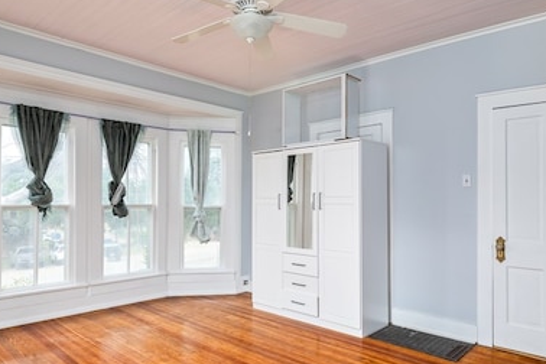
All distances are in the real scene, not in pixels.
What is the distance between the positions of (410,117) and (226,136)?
92.9 inches

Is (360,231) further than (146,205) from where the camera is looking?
No

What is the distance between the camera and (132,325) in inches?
151

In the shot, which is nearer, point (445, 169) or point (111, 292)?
point (445, 169)

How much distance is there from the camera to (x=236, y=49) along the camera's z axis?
398 centimetres

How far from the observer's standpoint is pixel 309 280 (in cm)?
407

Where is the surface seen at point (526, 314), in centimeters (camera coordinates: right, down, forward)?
(204, 107, 332)

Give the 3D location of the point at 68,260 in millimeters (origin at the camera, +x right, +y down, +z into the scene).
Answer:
(-2191, 845, 4177)

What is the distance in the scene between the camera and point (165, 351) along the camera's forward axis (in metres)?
3.19

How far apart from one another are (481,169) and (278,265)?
85.6 inches

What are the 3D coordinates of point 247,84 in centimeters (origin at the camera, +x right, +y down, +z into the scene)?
(-34, -124, 521)

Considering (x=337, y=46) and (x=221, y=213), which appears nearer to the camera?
(x=337, y=46)

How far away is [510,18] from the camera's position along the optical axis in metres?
3.36

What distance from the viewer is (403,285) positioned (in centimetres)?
398

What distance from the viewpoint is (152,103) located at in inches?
179

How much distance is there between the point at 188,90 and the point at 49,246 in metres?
2.33

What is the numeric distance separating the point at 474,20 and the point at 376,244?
6.83ft

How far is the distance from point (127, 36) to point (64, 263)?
7.94ft

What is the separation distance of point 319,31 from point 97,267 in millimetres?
3463

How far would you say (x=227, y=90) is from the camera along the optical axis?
17.4ft

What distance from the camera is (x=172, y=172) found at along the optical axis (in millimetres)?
5017
